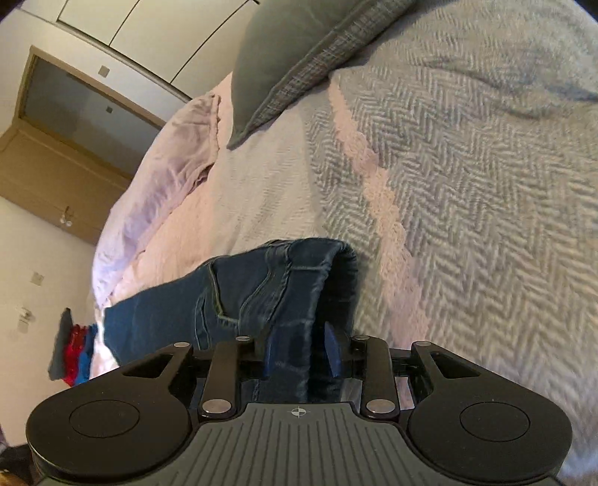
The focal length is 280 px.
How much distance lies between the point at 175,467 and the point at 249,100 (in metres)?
0.425

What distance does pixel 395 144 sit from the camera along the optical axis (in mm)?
181

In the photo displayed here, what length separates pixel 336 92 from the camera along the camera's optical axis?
0.252 metres

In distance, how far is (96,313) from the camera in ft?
2.915

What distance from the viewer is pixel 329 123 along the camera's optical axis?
241mm

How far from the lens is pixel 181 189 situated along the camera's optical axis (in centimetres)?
53.8

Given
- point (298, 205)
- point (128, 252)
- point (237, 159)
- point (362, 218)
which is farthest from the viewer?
point (128, 252)

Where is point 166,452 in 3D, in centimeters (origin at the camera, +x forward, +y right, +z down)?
(4.2, -2.6, 3.8)

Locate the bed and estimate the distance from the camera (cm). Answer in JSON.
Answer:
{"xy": [467, 179], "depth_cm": 13.5}

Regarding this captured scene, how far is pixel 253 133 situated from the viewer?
1.249ft

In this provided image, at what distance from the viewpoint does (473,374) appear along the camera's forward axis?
68mm

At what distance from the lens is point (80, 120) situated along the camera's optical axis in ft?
6.886

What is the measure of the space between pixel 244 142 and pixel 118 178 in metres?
2.558

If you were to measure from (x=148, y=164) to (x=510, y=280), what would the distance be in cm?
72.6

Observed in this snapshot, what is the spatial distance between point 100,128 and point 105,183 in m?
0.856

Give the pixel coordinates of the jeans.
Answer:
[261,288]

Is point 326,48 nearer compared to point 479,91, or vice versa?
point 479,91

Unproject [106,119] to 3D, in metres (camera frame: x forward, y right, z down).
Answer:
(2.193, -2.045, -1.532)

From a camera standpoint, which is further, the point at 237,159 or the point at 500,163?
the point at 237,159
